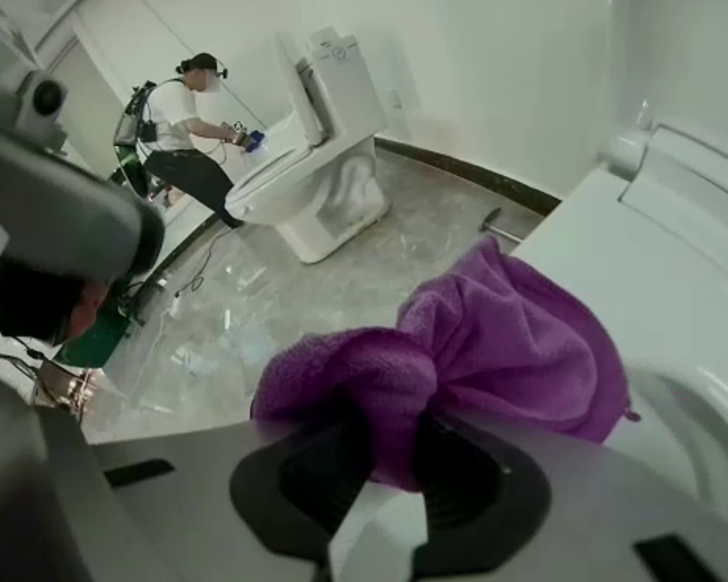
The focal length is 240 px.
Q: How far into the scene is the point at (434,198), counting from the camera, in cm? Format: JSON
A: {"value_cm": 99}
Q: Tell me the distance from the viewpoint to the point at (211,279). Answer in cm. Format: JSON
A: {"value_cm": 160}
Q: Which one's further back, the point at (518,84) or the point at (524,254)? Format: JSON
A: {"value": "point at (518,84)"}
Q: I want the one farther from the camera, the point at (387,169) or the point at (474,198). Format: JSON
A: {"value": "point at (387,169)"}
